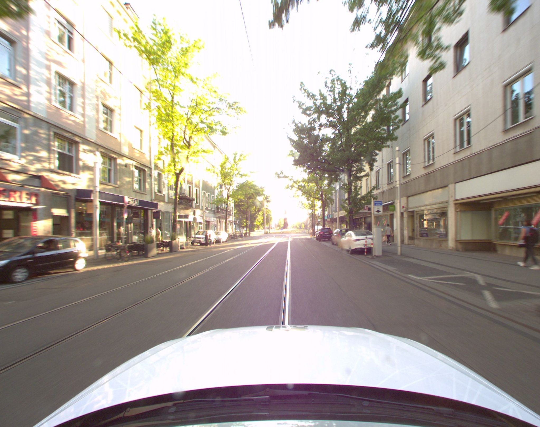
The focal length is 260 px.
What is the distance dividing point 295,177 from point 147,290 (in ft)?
114

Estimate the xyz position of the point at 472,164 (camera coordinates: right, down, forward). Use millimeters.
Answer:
(10209, -2441, 12485)

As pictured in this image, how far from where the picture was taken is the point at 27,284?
837cm

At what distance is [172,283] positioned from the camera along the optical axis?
7535mm

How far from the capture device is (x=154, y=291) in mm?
6518

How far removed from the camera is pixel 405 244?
19284mm

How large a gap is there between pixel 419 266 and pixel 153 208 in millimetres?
22572

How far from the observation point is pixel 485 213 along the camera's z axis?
13747mm

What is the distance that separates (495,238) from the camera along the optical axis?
13080 millimetres

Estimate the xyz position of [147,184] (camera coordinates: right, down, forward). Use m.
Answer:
(-11.77, -2.72, 25.59)

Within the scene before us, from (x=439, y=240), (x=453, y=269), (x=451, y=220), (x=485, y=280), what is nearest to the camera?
(x=485, y=280)

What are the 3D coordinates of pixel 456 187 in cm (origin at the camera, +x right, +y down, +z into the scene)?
(1040, -142, 1380)

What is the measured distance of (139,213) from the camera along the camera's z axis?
25.8 metres

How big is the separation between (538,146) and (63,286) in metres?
16.7

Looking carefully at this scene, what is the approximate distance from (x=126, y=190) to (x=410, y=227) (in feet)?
78.6

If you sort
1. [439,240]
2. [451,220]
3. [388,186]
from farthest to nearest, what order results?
[388,186] → [439,240] → [451,220]

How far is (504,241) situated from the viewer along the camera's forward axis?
11067 millimetres

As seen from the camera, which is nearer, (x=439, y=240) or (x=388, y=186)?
(x=439, y=240)

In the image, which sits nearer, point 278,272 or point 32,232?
point 278,272

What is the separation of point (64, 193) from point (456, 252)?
21306 mm

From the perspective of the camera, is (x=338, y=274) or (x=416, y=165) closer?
(x=338, y=274)

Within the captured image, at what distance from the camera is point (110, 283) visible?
782cm

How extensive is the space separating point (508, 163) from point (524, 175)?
0.98 metres
